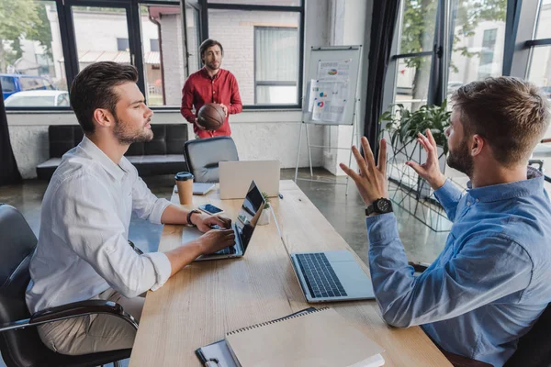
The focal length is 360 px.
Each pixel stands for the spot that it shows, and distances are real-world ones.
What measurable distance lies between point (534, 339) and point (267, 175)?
1290 mm

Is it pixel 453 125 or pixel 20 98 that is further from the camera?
pixel 20 98

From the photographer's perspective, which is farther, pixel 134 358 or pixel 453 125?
pixel 453 125

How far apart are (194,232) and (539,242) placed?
119cm

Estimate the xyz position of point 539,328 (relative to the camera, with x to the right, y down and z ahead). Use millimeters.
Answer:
(668, 366, 920)

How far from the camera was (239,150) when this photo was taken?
5461 mm

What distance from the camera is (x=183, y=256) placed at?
120 cm

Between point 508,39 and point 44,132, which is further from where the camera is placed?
point 44,132

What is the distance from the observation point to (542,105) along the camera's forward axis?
0.92 metres

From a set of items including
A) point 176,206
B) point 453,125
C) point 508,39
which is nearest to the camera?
point 453,125

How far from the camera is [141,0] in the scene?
477 cm

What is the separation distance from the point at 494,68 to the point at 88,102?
3398mm

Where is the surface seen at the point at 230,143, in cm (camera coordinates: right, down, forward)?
(-33, -30, 269)

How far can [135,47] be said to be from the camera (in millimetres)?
4934

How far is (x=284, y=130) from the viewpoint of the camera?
5.51 m

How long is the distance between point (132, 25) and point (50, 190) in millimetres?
4427

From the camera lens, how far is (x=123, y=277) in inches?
41.8

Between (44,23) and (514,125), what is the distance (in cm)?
555

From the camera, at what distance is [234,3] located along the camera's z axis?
503cm

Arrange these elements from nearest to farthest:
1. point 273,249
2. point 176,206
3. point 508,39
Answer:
point 273,249, point 176,206, point 508,39

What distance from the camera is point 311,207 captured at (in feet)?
6.00

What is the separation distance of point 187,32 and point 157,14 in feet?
3.67

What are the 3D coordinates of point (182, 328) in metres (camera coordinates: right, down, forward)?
(-0.24, 0.37, 0.93)
